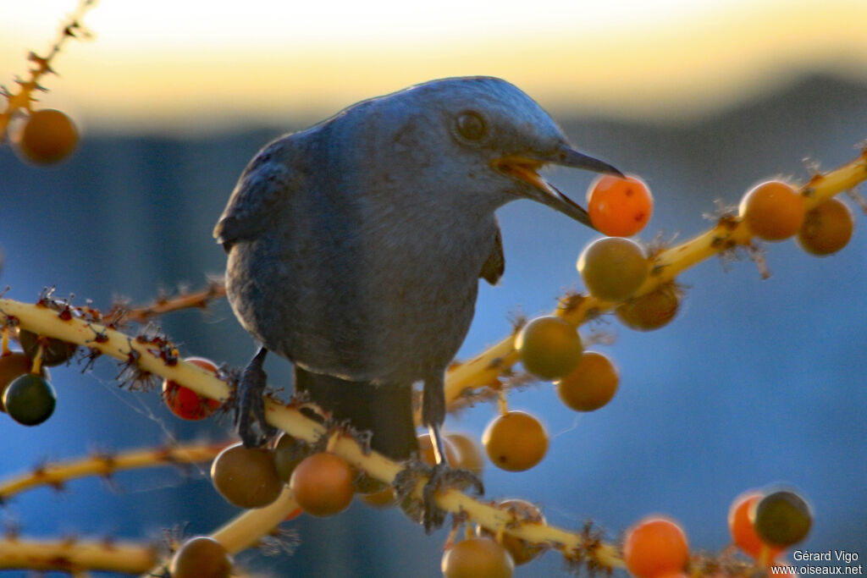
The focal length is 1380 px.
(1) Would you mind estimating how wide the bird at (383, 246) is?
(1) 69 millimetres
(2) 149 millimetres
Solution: 1
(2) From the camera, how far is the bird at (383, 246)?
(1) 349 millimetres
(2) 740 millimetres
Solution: 1
